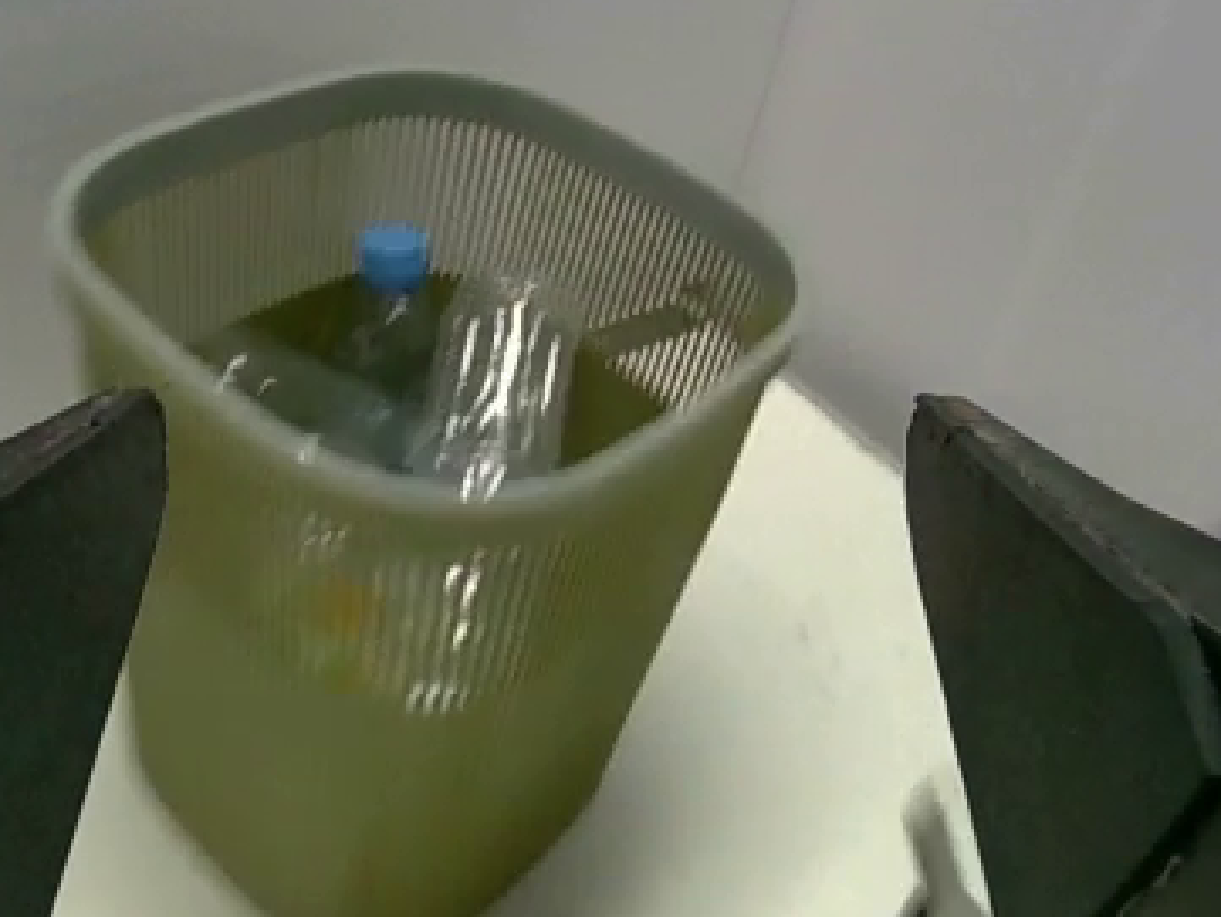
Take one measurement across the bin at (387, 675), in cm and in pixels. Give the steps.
Actual size ≈ 36.8 cm
Edge pixels: (182, 819), (506, 85)
Apparent size = √((506 − 182)² + (819 − 85)²) = 802 px
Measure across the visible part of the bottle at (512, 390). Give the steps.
Actual size ≈ 6.5 cm
Edge pixels: (430, 372), (565, 402)
Apparent size = √((565 − 430)² + (402 − 372)²) = 138 px
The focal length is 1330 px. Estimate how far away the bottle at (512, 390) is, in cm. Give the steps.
Distance from the camera = focal length × actual size ÷ apparent size = 1330 × 6.5 ÷ 138 = 62.6 cm
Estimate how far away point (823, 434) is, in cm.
92.5
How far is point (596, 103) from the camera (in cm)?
88.9
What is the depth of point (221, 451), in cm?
43.5
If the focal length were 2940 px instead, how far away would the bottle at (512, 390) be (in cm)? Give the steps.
Distance from the camera = focal length × actual size ÷ apparent size = 2940 × 6.5 ÷ 138 = 138.5 cm
